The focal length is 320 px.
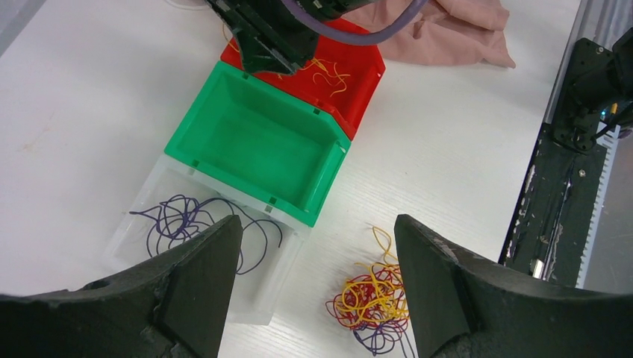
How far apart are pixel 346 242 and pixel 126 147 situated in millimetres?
304

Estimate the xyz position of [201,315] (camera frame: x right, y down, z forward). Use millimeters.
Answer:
(-37, 42, 99)

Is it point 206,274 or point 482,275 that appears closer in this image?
point 482,275

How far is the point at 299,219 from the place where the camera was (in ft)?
1.188

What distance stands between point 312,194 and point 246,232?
9.8 centimetres

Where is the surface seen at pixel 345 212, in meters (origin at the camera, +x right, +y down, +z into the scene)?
(0.032, 0.044, 0.430)

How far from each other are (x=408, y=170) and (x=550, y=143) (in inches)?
9.52

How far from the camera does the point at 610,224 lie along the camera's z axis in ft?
1.601

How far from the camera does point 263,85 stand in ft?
1.188

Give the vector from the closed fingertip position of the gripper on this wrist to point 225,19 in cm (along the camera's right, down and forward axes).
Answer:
(-7.7, -15.2, 11.6)

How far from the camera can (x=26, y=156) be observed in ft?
1.249

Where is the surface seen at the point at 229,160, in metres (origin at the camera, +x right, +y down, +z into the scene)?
(-0.118, -0.025, 0.415)

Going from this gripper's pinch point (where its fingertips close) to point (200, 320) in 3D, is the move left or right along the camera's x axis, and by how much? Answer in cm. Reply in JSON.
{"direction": "left", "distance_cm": 3.5}

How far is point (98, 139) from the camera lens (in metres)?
0.397

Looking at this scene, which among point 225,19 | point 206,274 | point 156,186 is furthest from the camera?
point 156,186

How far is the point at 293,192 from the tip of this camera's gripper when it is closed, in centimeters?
27.3

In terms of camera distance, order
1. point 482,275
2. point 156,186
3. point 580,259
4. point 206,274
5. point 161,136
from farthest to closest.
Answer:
point 580,259 → point 161,136 → point 156,186 → point 206,274 → point 482,275

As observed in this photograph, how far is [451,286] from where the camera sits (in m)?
0.084

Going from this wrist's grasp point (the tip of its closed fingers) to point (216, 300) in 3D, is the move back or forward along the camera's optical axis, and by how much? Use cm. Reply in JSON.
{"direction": "back", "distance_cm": 3.7}

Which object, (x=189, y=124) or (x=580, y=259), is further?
(x=580, y=259)

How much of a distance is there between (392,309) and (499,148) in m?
0.294

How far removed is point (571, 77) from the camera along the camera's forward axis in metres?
0.517

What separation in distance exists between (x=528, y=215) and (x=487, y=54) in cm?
24.9

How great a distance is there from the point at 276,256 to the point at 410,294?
0.297 metres

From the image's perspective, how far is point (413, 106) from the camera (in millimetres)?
473

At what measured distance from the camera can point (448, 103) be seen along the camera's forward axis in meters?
0.483

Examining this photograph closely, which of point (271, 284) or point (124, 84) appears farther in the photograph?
point (124, 84)
